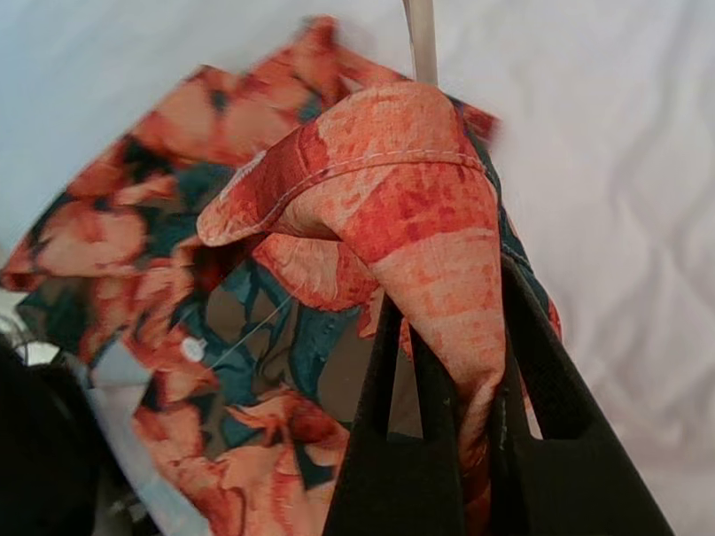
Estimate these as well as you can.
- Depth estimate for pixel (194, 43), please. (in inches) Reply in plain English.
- The estimated depth of pixel (194, 43) from the camera is 18.2 in.
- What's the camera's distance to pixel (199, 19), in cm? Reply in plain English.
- Seen from the camera, pixel (199, 19) lies at a depth of 46.0 cm.
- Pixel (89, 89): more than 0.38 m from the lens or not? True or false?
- true
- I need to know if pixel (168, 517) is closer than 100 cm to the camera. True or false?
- true
